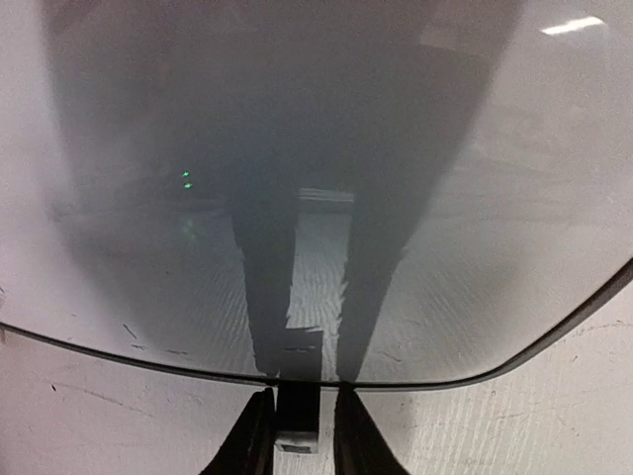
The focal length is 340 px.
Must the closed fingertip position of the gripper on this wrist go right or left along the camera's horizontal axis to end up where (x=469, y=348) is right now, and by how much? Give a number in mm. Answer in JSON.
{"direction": "right", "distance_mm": 48}

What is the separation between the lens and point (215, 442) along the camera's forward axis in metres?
0.113

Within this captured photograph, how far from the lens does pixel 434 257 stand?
58 millimetres

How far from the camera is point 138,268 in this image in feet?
0.217

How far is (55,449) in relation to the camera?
113 mm

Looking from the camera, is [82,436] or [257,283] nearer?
[257,283]

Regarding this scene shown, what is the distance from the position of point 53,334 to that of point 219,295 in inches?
3.96

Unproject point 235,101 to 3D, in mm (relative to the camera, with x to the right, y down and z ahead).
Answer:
(-9, -16, 38)

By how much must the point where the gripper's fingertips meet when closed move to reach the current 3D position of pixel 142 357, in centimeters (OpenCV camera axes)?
(-6.2, -0.5, 1.6)

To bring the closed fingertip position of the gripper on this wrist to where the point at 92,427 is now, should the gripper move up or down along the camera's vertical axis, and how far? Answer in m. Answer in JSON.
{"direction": "down", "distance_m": 0.039}

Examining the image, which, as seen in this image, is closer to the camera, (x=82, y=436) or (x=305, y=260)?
(x=305, y=260)

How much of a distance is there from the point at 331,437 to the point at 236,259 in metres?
0.092

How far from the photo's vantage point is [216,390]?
11.6 cm

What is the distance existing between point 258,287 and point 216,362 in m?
0.052

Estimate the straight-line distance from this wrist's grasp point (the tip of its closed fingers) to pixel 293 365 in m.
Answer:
0.012

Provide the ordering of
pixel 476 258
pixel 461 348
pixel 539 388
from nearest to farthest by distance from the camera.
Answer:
pixel 476 258 < pixel 461 348 < pixel 539 388

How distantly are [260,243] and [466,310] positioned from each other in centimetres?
5.1

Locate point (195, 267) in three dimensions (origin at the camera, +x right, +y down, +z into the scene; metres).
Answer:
(-0.022, 0.007, 0.064)

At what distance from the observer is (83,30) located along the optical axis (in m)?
0.029

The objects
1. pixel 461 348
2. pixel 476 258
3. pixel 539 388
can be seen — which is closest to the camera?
pixel 476 258

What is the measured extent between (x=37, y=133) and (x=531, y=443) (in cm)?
19.1

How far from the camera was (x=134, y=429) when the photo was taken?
114mm

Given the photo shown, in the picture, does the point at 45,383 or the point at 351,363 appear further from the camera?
the point at 45,383

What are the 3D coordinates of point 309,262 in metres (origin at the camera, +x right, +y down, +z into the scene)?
(0.000, 0.006, 0.060)

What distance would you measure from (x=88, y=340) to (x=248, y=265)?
92mm

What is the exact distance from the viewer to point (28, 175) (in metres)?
0.047

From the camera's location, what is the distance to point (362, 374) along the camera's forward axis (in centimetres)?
10.2
